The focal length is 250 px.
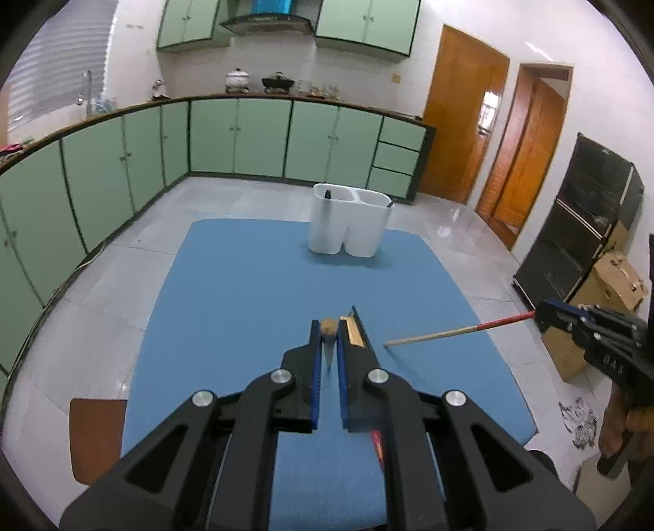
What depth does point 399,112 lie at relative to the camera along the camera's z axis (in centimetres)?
211.1

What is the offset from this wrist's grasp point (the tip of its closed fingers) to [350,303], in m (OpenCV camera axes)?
(0.035, 0.024, 0.277)

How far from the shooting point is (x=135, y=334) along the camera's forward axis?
753mm

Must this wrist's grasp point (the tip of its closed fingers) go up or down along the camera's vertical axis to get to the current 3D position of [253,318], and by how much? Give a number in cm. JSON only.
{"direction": "down", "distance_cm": 3.9}

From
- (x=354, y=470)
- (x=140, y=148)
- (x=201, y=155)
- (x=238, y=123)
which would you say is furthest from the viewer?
(x=201, y=155)

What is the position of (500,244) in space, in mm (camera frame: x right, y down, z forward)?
(1678, -222, 2026)

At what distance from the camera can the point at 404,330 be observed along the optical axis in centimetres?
38.0

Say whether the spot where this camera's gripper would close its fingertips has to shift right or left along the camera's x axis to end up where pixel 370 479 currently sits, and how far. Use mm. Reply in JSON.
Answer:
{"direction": "right", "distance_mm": 46}

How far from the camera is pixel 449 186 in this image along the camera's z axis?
2.596 metres

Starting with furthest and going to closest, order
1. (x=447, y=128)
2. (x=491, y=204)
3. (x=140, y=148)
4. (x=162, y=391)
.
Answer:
(x=491, y=204)
(x=447, y=128)
(x=140, y=148)
(x=162, y=391)

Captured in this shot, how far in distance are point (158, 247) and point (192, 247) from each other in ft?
3.276

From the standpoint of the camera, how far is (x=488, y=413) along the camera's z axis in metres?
0.268

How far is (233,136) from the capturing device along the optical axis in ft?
5.956

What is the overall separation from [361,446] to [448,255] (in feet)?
5.351

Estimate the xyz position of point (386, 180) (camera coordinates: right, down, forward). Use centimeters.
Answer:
(50.9, -76.3, 206.5)

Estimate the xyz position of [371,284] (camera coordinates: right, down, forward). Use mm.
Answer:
(78, 30, 454)

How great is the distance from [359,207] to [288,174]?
5.927 feet

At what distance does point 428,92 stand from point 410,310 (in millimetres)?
2558

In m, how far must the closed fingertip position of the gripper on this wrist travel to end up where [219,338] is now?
0.240

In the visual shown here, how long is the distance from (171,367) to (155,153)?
1.818 m

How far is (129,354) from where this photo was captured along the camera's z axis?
0.679m

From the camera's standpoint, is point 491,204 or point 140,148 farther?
point 491,204

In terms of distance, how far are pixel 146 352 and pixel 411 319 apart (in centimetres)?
41.2

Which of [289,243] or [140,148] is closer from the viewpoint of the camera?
[289,243]

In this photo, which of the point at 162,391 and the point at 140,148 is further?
the point at 140,148

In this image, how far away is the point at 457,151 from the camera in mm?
2328

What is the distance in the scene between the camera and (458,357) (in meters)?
0.349
